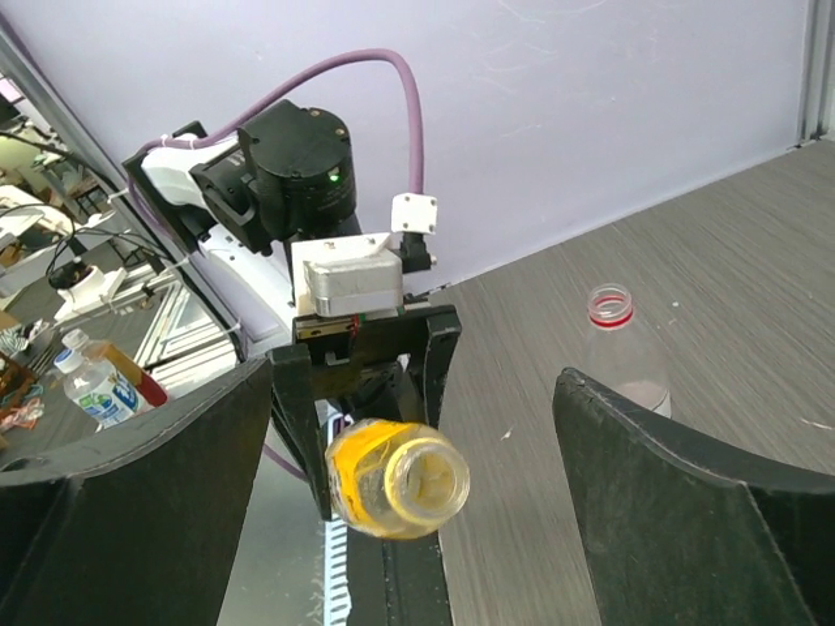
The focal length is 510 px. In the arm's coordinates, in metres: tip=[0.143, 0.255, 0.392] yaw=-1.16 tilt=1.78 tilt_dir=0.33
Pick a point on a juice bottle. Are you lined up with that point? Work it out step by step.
Juice bottle: pixel (398, 475)
Spot straight below the gripper: (470, 493)
Offset right in the picture ≈ -0.023 m
Offset up in the picture ≈ 0.005 m
Picture right, in the arm's axes = (cos(yaw), sin(yaw)) = (cos(-1.16), sin(-1.16)) = (0.399, -0.917)
Picture up, in the arm's axes = (-sin(yaw), cos(yaw)) = (0.917, 0.399)
Move = offset right × picture right + offset up × picture up = -0.023 × (0.399, -0.917) + 0.005 × (0.917, 0.399) = (-0.005, 0.023) m
Goal = tip + move = (0.143, 0.255) + (-0.005, 0.023) = (0.138, 0.278) m
Length of the move = √((-0.005)² + 0.023²) = 0.024 m
Lined up (within 0.02 m)? 0.024 ≥ 0.02, so no
